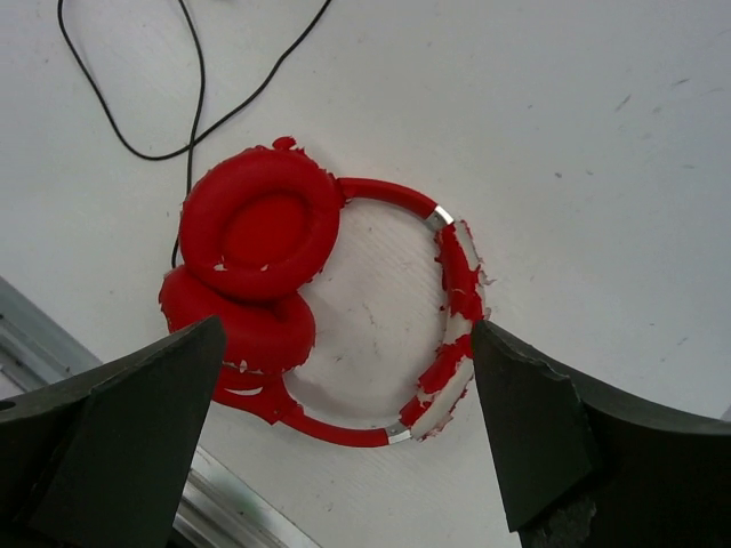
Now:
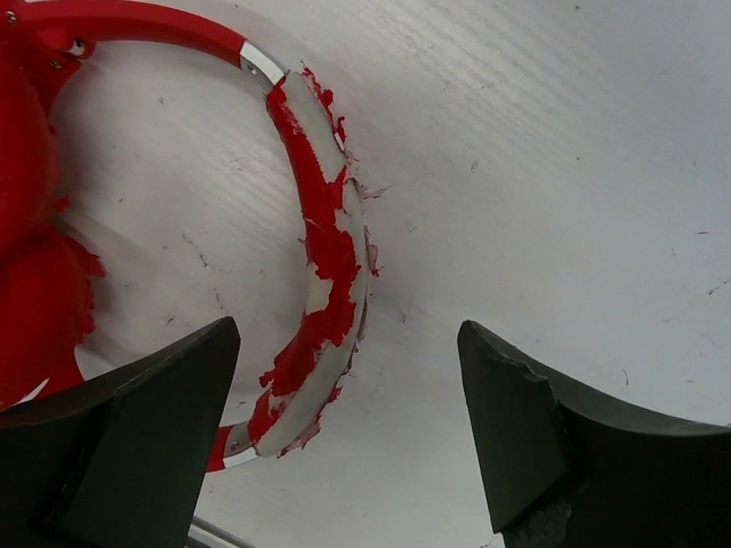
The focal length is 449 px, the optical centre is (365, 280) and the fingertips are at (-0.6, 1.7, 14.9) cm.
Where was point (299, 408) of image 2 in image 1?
[443, 400]
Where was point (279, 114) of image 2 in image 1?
[448, 237]
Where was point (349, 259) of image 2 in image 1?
[480, 311]
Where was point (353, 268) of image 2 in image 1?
[481, 316]
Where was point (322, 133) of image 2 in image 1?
[469, 248]
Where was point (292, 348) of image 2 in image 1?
[438, 364]
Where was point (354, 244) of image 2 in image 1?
[481, 304]
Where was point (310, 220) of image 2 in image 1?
[458, 290]
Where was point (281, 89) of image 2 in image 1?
[453, 226]
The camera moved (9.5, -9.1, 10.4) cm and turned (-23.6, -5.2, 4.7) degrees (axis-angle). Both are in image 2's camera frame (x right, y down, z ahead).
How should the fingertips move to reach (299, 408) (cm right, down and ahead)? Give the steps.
Match in image 1: (443, 400)
Lens distortion: small
Corrected for the turn = (443, 400) rotated by (23.6, 5.2, -4.7) degrees = (486, 204)
Parallax in y = 204 − 408 = -204 px
Pixels from centre = 204 − 280 = -76 px
Depth = (focal length × move down − pixels from centre × move ahead) ÷ parallax = (449 × (-9.1) − (-76) × 10.4) ÷ (-204) = (-4085.9 − (-790.4)) ÷ (-204) = -3295.5 ÷ (-204) = 16.2 cm
Right of the camera = (x − centre x) × depth ÷ focal length = (299 − 365) × 16.2 ÷ 449 = -2.4 cm
Down from the camera = (y − centre y) × depth ÷ focal length = (408 − 280) × 16.2 ÷ 449 = 4.6 cm
From the fingertips = (right, down, depth) − fingertips = (-2.4, 4.6, 16.2) − (-0.6, 1.7, 14.9) = (-1.8, 2.9, 1.3) cm
Between the fingers? no
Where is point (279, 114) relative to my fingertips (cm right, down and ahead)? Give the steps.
Match in image 1: (448, 237)
Lens distortion: small
Corrected for the turn = (448, 237) rotated by (23.6, 5.2, -4.7) degrees = (494, 17)
Parallax in x = 494 − 279 = 215 px
Pixels from centre = 494 − 365 = 129 px
Depth = (focal length × move right − pixels from centre × move ahead) ÷ parallax = (449 × 9.5 − 129 × 10.4) ÷ 215 = (4265.5 − 1341.6) ÷ 215 = 2923.9 ÷ 215 = 13.6 cm
Right of the camera = (x − centre x) × depth ÷ focal length = (279 − 365) × 13.6 ÷ 449 = -2.6 cm
Down from the camera = (y − centre y) × depth ÷ focal length = (114 − 280) × 13.6 ÷ 449 = -5.0 cm
From the fingertips = (right, down, depth) − fingertips = (-2.6, -5.0, 13.6) − (-0.6, 1.7, 14.9) = (-2.0, -6.7, -1.3) cm
Between the fingers? no
